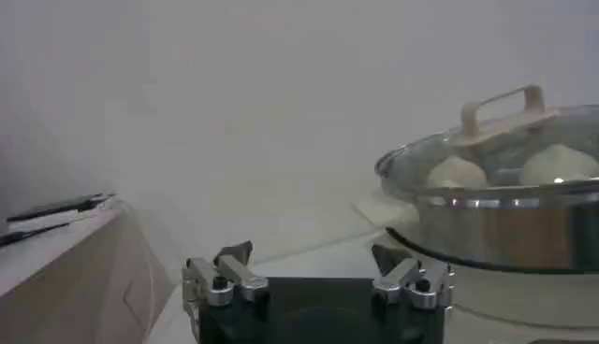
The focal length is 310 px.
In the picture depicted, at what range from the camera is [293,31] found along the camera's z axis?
0.610m

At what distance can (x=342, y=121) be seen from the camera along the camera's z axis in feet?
2.175

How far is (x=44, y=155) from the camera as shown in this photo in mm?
595

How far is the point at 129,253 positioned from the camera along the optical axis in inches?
25.92

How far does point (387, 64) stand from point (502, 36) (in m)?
0.245

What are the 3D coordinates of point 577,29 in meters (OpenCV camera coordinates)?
(0.596, -0.304, 0.655)

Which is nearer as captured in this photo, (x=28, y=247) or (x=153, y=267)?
(x=28, y=247)

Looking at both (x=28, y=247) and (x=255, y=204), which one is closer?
(x=28, y=247)

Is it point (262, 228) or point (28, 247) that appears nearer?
point (28, 247)

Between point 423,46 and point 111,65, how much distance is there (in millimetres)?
619

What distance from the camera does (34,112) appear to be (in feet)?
1.897

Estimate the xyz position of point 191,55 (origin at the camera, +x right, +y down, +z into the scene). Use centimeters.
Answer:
(-20.5, -22.6, 59.5)

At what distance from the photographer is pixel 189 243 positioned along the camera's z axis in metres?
0.672

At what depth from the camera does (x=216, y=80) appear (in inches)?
24.05

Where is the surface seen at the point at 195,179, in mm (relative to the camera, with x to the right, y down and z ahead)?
(-214, 16, 644)

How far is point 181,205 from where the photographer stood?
2.138 feet

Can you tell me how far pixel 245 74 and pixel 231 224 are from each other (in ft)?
1.047

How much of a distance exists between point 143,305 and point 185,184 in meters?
0.292

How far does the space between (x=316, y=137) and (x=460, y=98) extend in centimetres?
33.3

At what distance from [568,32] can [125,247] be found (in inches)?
41.24

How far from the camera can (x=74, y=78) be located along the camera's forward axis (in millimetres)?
575
